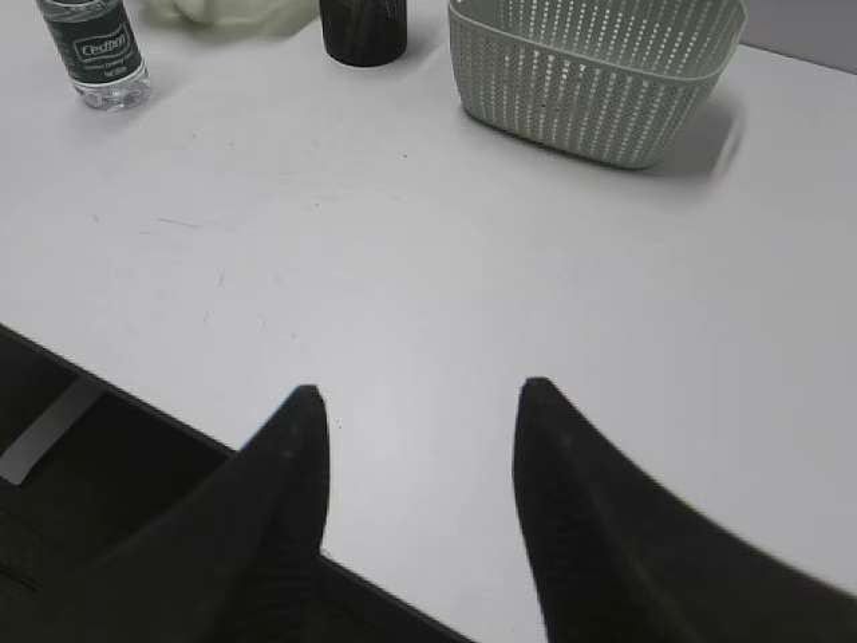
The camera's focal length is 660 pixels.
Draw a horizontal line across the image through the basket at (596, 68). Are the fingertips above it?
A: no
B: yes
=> A
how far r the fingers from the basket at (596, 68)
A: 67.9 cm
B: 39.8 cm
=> B
